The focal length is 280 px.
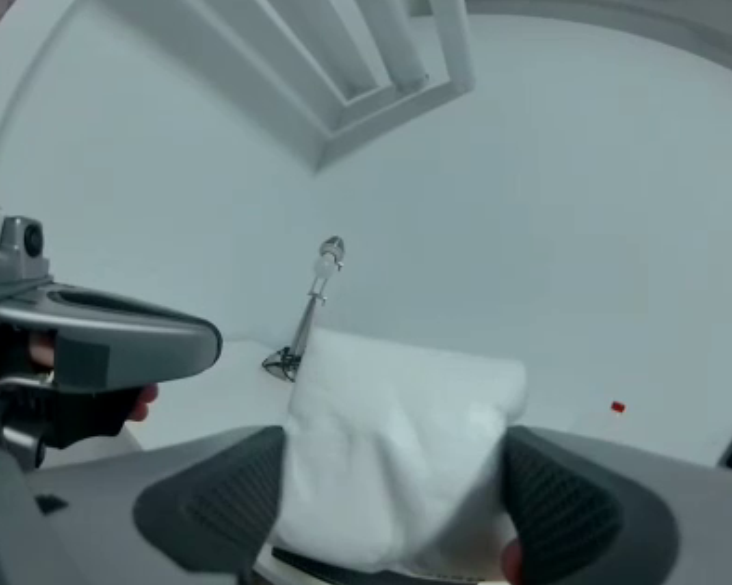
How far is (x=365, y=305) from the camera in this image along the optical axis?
0.90 metres

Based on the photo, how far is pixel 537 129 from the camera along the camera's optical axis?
2.425 ft

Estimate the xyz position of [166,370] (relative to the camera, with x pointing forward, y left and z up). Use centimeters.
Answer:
(11.2, 9.1, -3.5)

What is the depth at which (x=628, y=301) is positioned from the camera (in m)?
0.58

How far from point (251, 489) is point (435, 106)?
1.15 metres

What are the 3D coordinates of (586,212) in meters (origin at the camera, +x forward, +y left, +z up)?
(0.656, -0.632, 0.232)

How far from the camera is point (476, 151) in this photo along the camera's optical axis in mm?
817

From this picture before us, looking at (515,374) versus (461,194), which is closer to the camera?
(515,374)

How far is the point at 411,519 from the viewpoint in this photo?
0.228ft

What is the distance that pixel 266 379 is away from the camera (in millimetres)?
716

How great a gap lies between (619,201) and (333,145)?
103.8cm

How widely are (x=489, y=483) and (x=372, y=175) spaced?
40.02 inches

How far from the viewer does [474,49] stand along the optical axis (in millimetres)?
868

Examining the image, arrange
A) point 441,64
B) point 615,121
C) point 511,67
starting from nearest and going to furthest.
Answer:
point 615,121 → point 511,67 → point 441,64

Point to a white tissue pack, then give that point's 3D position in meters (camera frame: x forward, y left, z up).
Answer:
(396, 457), at (0.079, -0.009, -0.052)

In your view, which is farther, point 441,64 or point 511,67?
point 441,64

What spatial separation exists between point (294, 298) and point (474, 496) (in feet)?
3.29

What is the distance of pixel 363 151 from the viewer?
1.00 meters
